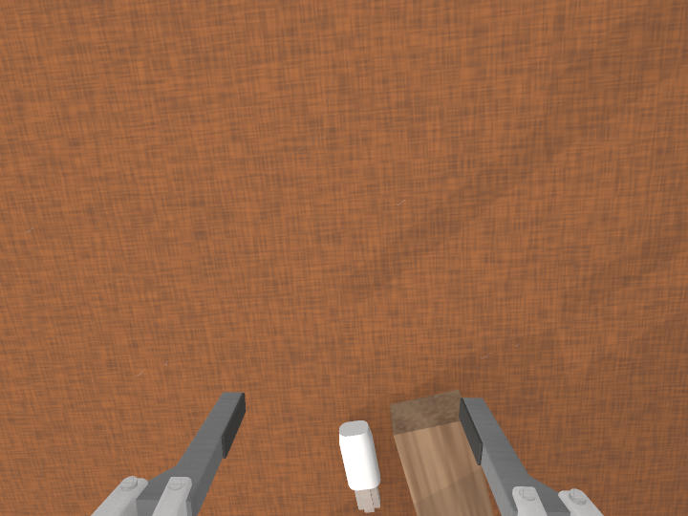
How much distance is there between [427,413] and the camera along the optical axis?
190 mm

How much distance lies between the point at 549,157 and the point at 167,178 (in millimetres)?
169

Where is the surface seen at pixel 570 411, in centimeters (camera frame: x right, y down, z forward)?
(11.5, 7.7, 20.1)

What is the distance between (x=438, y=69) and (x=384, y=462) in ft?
0.64

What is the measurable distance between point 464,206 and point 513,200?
2.1 cm

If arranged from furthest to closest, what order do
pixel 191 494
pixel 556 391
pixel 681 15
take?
1. pixel 556 391
2. pixel 681 15
3. pixel 191 494

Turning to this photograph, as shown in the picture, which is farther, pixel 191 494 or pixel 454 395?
pixel 454 395

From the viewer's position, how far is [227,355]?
0.663 ft

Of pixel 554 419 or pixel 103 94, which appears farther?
pixel 554 419

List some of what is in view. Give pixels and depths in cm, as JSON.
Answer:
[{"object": "plug", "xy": [360, 463], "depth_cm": 20.0}, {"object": "block", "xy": [439, 458], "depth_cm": 18.4}]

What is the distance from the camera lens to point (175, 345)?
0.20 m

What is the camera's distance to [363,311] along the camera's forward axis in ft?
0.63

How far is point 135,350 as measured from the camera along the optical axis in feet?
0.67

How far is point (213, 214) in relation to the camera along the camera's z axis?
0.18 meters

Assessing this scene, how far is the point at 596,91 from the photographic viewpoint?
165 mm

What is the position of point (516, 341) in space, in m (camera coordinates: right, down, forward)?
(0.084, 0.041, 0.193)

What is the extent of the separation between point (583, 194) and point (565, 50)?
6.0 cm

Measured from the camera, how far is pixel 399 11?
6.33 inches
